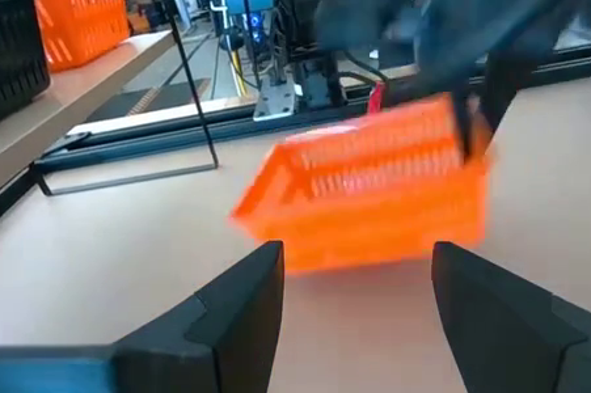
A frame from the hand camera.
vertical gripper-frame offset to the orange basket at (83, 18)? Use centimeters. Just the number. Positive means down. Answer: -6.5
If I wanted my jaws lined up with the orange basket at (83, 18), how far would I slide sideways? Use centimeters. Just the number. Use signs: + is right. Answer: -18.9
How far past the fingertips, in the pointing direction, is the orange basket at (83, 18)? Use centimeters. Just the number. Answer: 24.1
